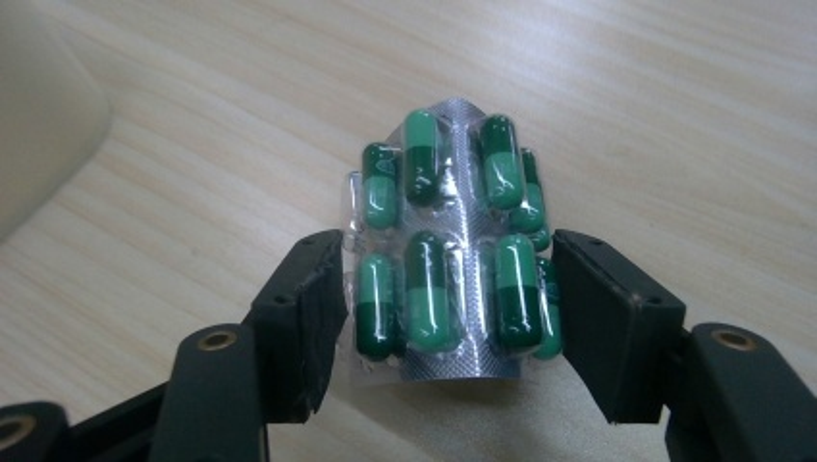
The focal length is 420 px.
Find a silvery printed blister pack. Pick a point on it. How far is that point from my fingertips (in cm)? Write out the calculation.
Where the fingertips would meet: pixel (440, 263), depth ≈ 11.2 cm
Silvery printed blister pack: pixel (451, 295), depth ≈ 8.2 cm
Forward = object depth - fingertip depth = 8.2 - 11.2 = -3.0 cm
Right of the fingertips ≈ 0.0 cm
Down from the fingertips ≈ 0.4 cm
Straight-line distance = √(forward² + right² + down²) = √((-3.0)² + 0.0² + 0.4²) = 3.0 cm
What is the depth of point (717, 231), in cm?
13.3
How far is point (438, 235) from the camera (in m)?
0.086
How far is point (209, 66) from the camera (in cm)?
15.5
